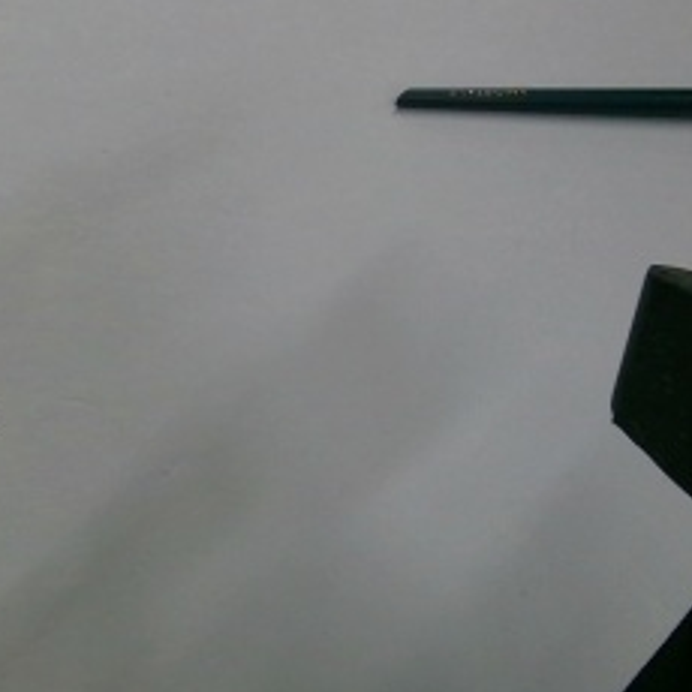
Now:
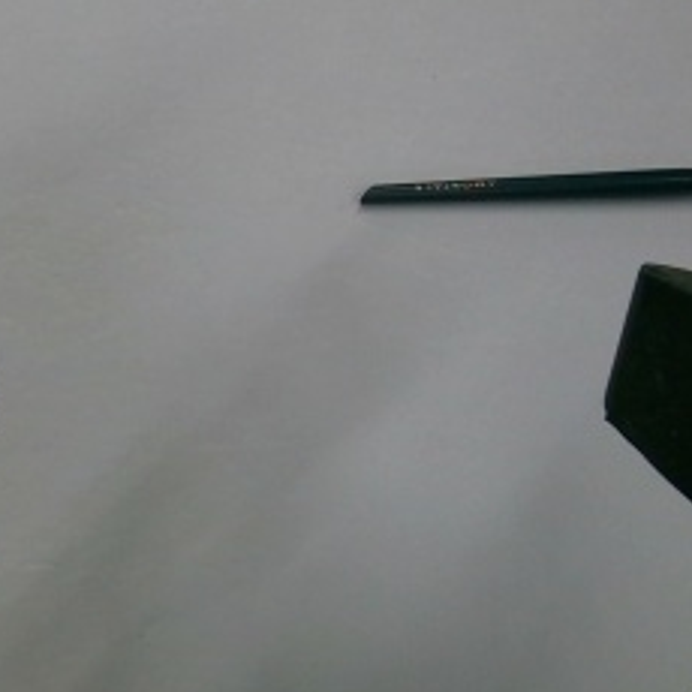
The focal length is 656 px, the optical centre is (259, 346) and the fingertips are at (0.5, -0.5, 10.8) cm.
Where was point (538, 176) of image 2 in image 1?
[570, 89]
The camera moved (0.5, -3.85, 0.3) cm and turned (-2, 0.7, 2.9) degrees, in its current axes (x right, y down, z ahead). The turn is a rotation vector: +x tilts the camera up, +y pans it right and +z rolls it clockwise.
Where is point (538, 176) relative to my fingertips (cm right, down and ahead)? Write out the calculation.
Same point in image 1: (570, 89)
Lens distortion: small
With the camera's turn undone = (570, 89) rotated by (2, -0.7, -2.9) degrees = (551, 48)
Disparity in y = 48 - 176 = -128 px
Pixels from centre = 48 - 346 = -298 px
Depth = (focal length × move down - pixels from centre × move ahead) / disparity = (656 × (-3.85) - (-298) × 0.3) / (-128) = (-2525.6 - (-89.4)) / (-128) = -2436.2 / (-128) = 19.0 cm
Right of the camera = (x - centre x) × depth / focal length = (538 - 259) × 19.0 / 656 = 8.1 cm
Down from the camera = (y - centre y) × depth / focal length = (176 - 346) × 19.0 / 656 = -4.9 cm
Offset = (right, down, depth) - fingertips = (8.1, -4.9, 19.0) - (0.5, -0.5, 10.8) = (7.6, -4.4, 8.2) cm
Between the fingers? no
